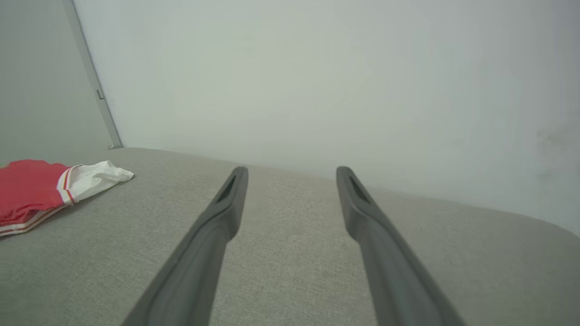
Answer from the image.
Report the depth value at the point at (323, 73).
550 mm
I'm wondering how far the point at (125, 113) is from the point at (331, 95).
803 mm
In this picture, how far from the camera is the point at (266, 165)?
718 mm
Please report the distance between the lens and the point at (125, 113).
850 mm
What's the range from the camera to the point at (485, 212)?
388 mm
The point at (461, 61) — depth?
450 mm
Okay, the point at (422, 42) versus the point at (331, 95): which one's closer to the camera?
The point at (422, 42)
